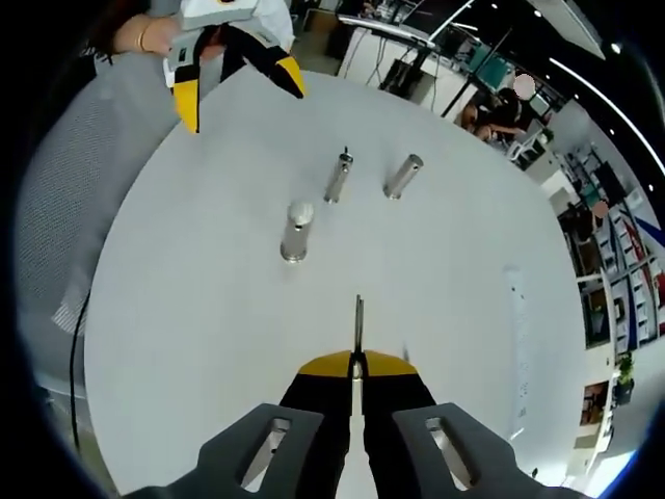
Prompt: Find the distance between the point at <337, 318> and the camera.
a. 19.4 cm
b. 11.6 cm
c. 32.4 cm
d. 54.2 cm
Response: a.

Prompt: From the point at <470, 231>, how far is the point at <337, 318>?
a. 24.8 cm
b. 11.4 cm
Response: a.

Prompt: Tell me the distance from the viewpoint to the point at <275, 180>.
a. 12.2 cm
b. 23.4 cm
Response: b.

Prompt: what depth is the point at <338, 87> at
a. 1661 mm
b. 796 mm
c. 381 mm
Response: c.

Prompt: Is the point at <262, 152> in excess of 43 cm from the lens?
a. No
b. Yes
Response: a.

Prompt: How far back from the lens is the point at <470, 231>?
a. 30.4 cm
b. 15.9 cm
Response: a.

